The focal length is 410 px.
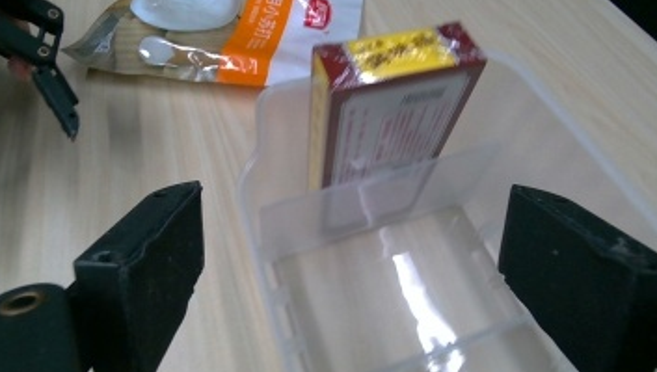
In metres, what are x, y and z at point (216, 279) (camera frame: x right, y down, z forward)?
(-0.062, 0.052, 0.222)

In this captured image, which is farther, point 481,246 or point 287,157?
point 481,246

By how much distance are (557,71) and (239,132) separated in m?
0.26

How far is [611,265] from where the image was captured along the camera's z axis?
2.74 inches

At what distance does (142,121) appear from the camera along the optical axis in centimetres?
27.5

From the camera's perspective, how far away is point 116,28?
29.1 centimetres

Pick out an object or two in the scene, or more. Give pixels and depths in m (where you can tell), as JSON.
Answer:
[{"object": "clear bin", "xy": [291, 322]}, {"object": "box", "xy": [393, 110], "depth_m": 0.153}]

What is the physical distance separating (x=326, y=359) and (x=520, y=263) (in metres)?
0.14

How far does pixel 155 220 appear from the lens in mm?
75

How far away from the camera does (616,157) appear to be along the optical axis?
28.8 cm

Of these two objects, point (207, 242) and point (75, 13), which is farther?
point (75, 13)

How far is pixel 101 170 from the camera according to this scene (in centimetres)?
25.3

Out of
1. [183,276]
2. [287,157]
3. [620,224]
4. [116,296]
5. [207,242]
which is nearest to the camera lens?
[116,296]

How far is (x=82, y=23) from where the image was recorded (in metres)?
0.32

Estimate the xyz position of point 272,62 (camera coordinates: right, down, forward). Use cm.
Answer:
(-4.0, -8.8, 28.3)

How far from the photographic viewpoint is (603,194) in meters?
0.17

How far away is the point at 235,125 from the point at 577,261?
23.7cm

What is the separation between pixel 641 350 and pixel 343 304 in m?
0.16
